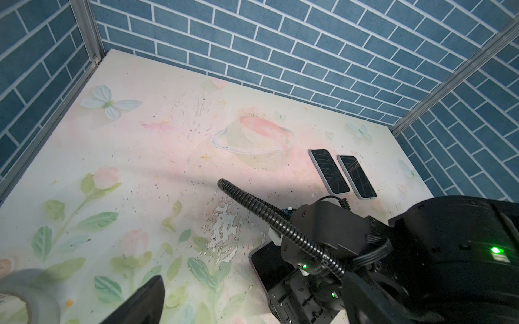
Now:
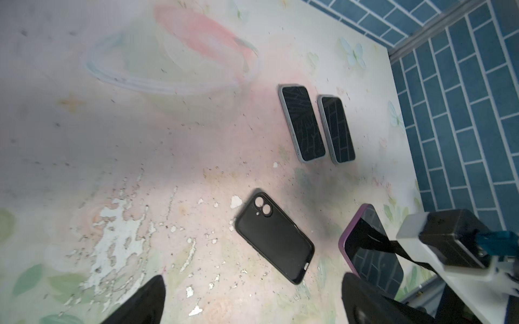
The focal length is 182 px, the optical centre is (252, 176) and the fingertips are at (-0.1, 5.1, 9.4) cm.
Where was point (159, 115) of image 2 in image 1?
[242, 163]
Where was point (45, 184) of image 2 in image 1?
[194, 191]
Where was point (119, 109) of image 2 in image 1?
[225, 160]
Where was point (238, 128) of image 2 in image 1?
[286, 171]
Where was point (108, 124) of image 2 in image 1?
[220, 166]
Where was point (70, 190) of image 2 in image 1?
[203, 195]
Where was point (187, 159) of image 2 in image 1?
[258, 186]
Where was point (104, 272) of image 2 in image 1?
[217, 240]
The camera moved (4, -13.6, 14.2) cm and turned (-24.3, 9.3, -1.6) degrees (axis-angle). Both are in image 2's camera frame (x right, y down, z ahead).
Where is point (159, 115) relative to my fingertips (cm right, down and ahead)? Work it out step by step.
Match in image 1: (242, 163)
Lens distortion: small
Without the rotation = (242, 163) rotated by (24.3, -9.3, 1.6) degrees = (210, 75)
Parallax in x = 210 - 159 = 51 px
Pixels from centre = 210 - 252 = -42 px
Depth = (focal length * move right - pixels from centre * move ahead) / parallax = (182 * 4 - (-42) * 14.2) / 51 = (728 - (-596.4)) / 51 = 1324.4 / 51 = 26.0 cm
Right of the camera: about -13.4 cm
Down from the camera: about -8.2 cm
From the fingertips = (right, down, depth) - fingertips = (-13.4, -8.2, 26.0) - (-0.1, 5.1, 9.4) = (-13.3, -13.3, 16.6) cm
Between the fingers? no
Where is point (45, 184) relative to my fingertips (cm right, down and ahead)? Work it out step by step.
Match in image 1: (194, 191)
Lens distortion: small
Without the rotation = (194, 191) rotated by (24.3, -9.3, 1.6) degrees = (155, 107)
Parallax in x = 155 - 45 = 110 px
Pixels from centre = 155 - 252 = -97 px
Depth = (focal length * move right - pixels from centre * move ahead) / parallax = (182 * 4 - (-97) * 14.2) / 110 = (728 - (-1377.4)) / 110 = 2105.4 / 110 = 19.1 cm
Right of the camera: about -21.8 cm
Down from the camera: about 0.6 cm
From the fingertips = (right, down, depth) - fingertips = (-21.8, 0.6, 19.1) - (-0.1, 5.1, 9.4) = (-21.7, -4.5, 9.7) cm
Between the fingers? no
